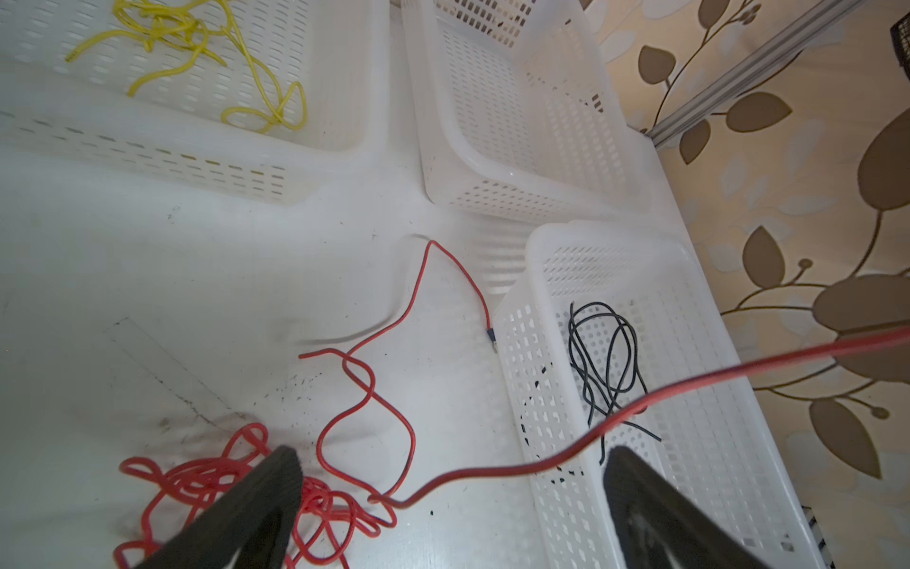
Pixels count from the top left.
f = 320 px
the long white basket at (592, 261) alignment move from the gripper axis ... Right by 13.7cm, then down by 3.1cm.
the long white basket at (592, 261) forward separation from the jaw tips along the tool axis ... 22.0cm.
